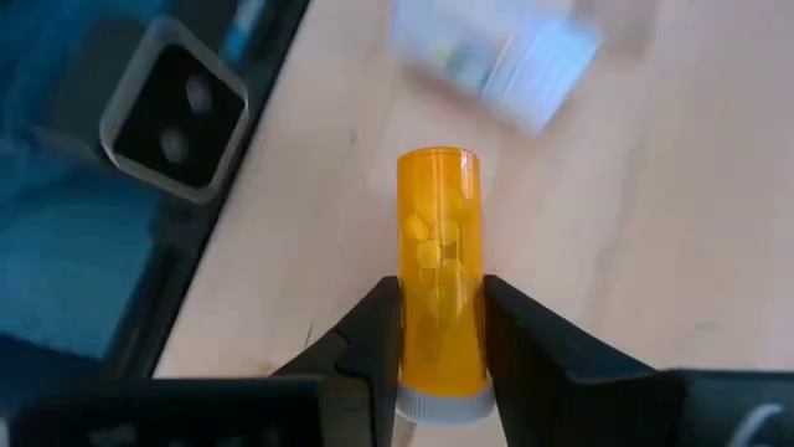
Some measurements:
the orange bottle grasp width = 0.02 m.
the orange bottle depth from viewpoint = 0.10 m.
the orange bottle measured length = 0.06 m.
